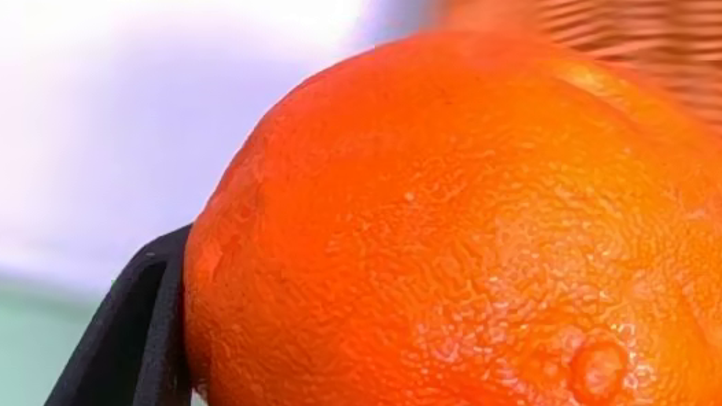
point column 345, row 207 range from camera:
9 cm.
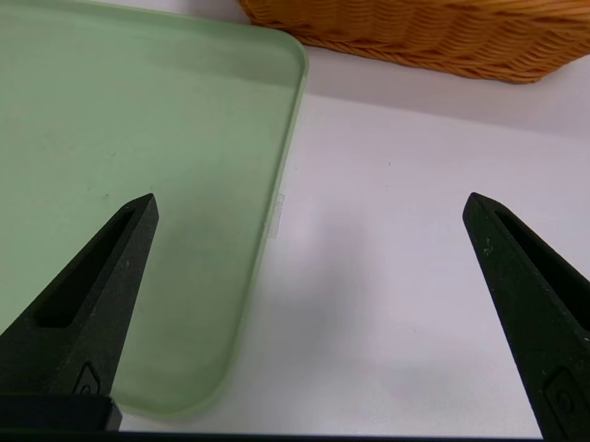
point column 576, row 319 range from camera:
8 cm.
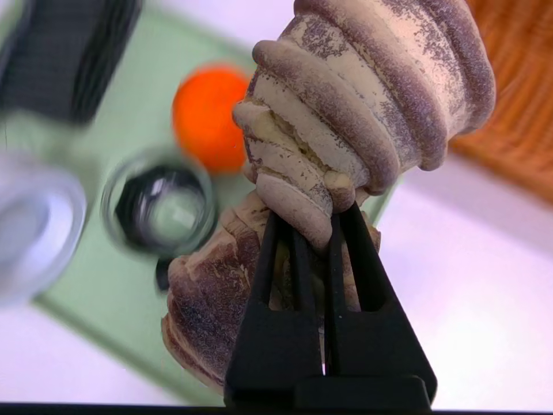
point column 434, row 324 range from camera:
28 cm.
